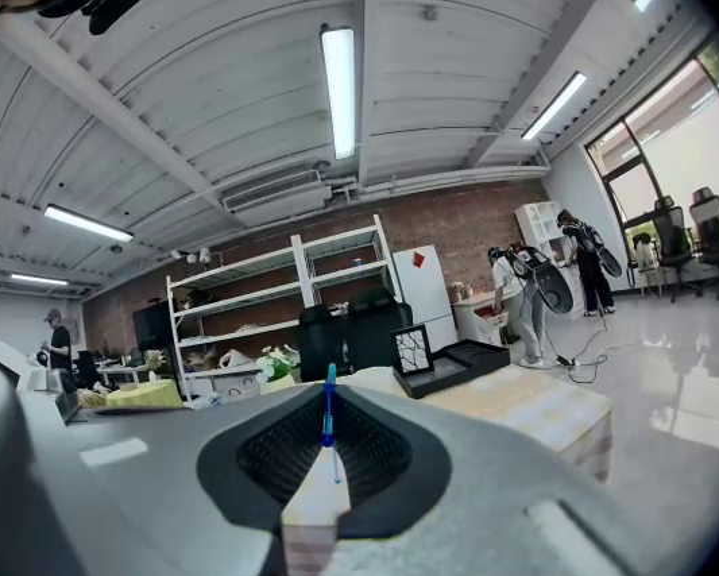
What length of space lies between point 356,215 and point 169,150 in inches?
94.95

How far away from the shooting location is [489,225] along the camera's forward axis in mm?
2969

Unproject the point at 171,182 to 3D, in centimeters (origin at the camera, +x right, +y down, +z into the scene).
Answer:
(-209.9, -122.2, 159.2)

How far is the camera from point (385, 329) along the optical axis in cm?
137.4

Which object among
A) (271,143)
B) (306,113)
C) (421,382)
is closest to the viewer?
(421,382)

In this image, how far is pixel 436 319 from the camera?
7.147 feet

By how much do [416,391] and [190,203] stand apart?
3.170m

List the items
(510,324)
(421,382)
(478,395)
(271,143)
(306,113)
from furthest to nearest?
(510,324)
(271,143)
(306,113)
(421,382)
(478,395)

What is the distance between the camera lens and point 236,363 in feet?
6.865

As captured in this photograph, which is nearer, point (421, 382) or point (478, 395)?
point (478, 395)

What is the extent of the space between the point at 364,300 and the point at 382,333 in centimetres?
26.0

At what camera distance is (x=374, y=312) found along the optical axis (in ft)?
4.647

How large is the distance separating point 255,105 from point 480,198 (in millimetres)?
3370

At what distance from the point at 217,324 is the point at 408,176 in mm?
3732

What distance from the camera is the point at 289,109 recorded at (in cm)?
140.7

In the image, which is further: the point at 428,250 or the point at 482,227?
the point at 482,227

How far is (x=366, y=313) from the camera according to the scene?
141.9 cm

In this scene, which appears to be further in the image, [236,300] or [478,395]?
[236,300]

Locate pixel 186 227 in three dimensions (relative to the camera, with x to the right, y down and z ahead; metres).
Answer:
(-2.723, -0.984, 2.498)

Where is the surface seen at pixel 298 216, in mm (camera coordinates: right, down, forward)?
(-863, -1040, 2756)

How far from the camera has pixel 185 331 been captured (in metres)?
2.489

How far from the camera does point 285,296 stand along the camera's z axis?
105.58 inches

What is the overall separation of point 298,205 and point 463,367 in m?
2.665
